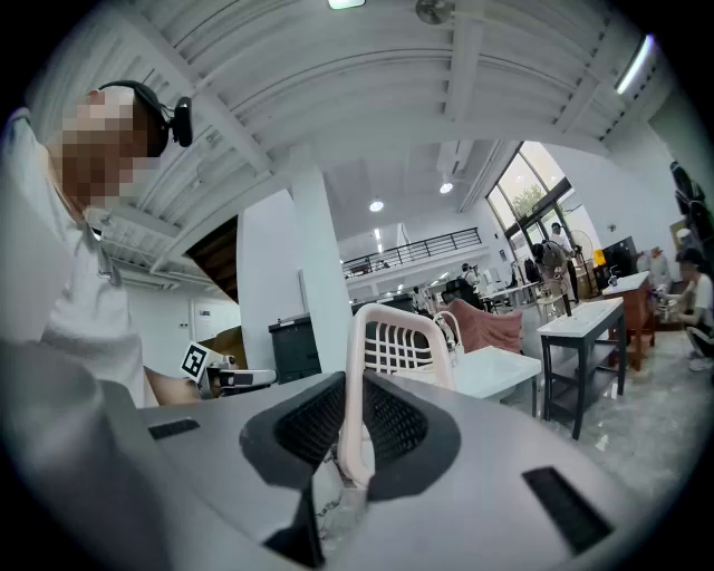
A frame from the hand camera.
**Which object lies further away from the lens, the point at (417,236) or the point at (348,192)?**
point at (417,236)

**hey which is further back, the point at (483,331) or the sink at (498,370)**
point at (483,331)

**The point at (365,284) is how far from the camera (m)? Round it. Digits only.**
6.6

